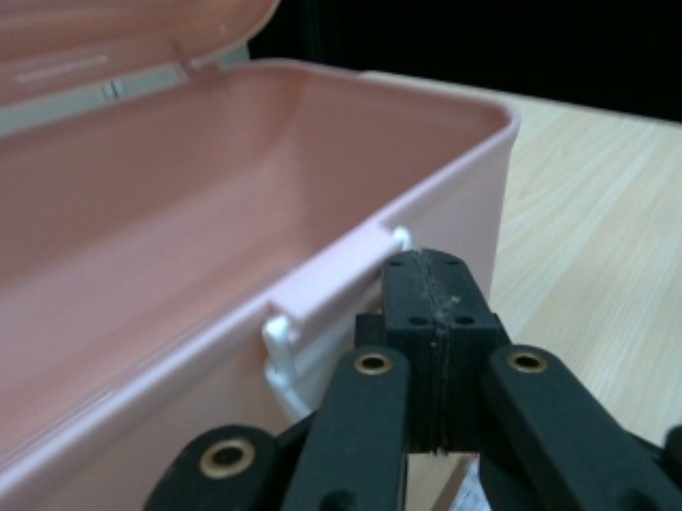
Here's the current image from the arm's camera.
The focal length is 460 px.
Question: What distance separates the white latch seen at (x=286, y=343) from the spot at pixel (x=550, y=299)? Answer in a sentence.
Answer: The direct distance between the white latch seen at (x=286, y=343) and the spot at pixel (x=550, y=299) works out to 0.222 m.

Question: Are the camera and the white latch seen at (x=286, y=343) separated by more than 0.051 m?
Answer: yep

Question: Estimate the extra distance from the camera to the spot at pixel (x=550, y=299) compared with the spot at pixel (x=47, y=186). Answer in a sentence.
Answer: The spot at pixel (x=550, y=299) is more remote from the camera than the spot at pixel (x=47, y=186) by 0.063 m.

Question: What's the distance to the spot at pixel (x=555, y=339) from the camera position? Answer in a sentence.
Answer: Seen from the camera, the spot at pixel (x=555, y=339) lies at a depth of 0.240 m.

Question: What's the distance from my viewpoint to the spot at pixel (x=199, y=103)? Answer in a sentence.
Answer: The spot at pixel (x=199, y=103) lies at roughly 0.236 m from the camera.

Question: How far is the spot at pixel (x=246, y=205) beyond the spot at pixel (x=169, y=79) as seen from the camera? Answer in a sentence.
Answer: Along the optical axis, the spot at pixel (x=246, y=205) is offset behind the spot at pixel (x=169, y=79) by 0.051 m.

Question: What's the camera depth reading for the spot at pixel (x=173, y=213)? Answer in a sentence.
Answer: The picture puts the spot at pixel (x=173, y=213) at a depth of 0.247 m.

